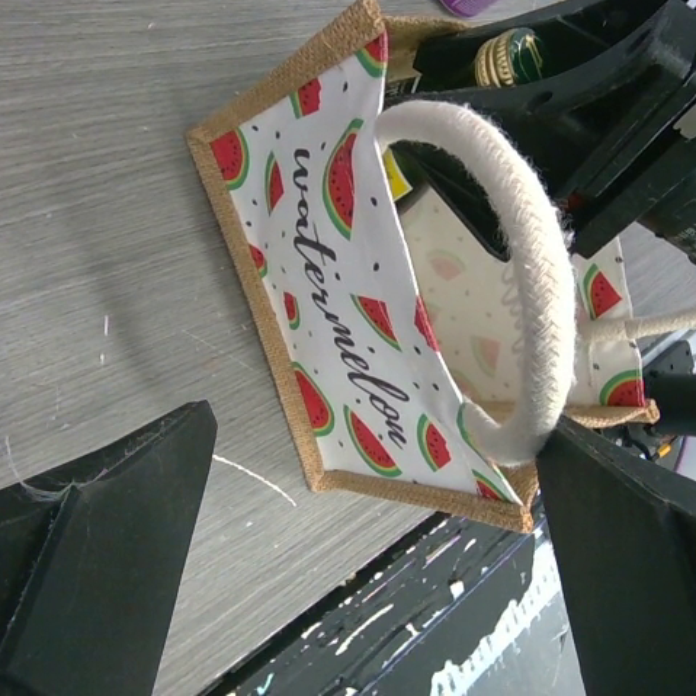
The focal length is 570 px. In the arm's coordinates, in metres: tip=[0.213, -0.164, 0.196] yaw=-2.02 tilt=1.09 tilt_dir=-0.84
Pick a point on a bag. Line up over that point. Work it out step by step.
Bag: pixel (382, 420)
Going straight down, the gripper lands at: (164, 402)
Offset right in the image ≈ 0.080 m
Offset up in the image ≈ -0.007 m
Image right, in the arm's axes = (cos(yaw), sin(yaw)) = (cos(-2.02), sin(-2.02)) = (-0.434, -0.901)
Image up, in the arm's axes = (-sin(yaw), cos(yaw)) = (0.901, -0.434)
Move = offset right × image right + offset up × image up = 0.080 × (-0.434, -0.901) + (-0.007) × (0.901, -0.434) = (-0.041, -0.069) m
Goal = tip + move = (0.213, -0.164) + (-0.041, -0.069) = (0.172, -0.233) m
Length of the move = √((-0.041)² + (-0.069)²) = 0.080 m
Lined up to begin with (within 0.02 m)? 0.080 ≥ 0.02, so no
